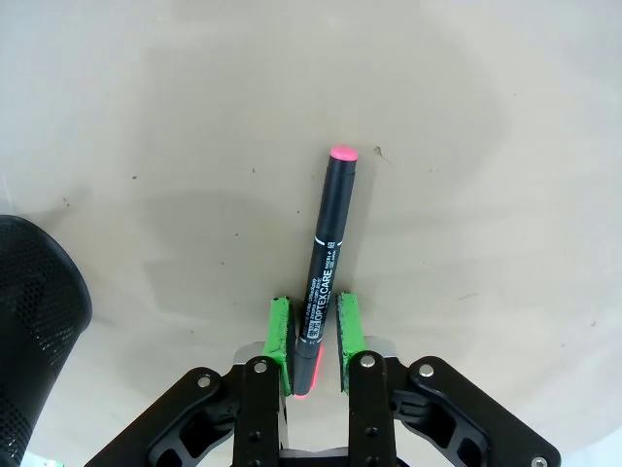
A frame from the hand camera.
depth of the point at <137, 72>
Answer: 9.8 cm
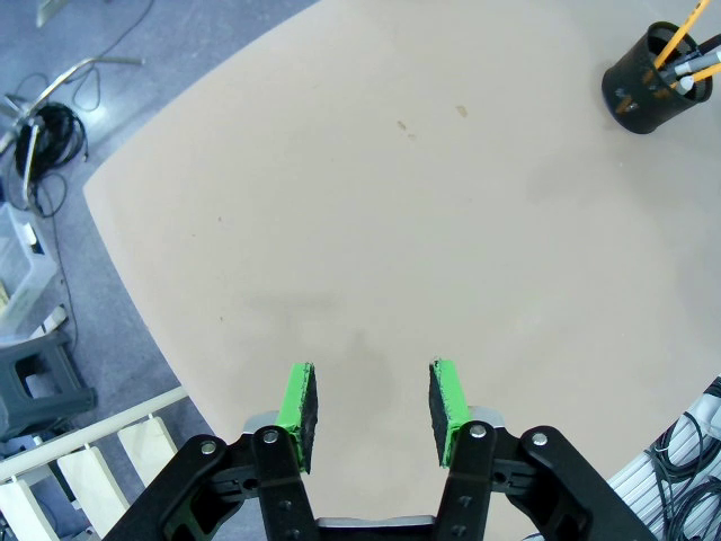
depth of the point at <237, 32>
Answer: 125.2 cm
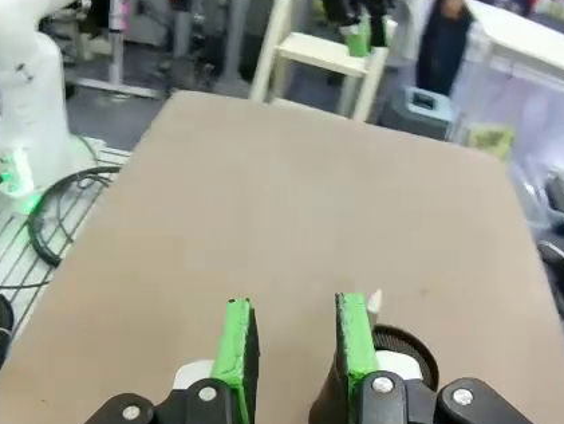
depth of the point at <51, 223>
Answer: 70.1 cm
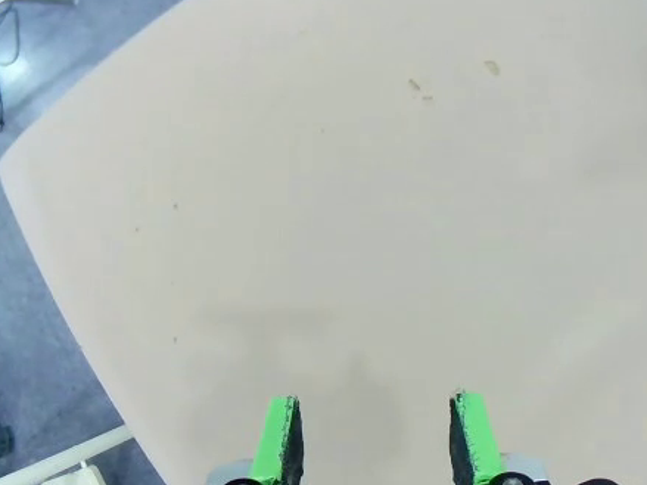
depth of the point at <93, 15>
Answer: 137.5 cm
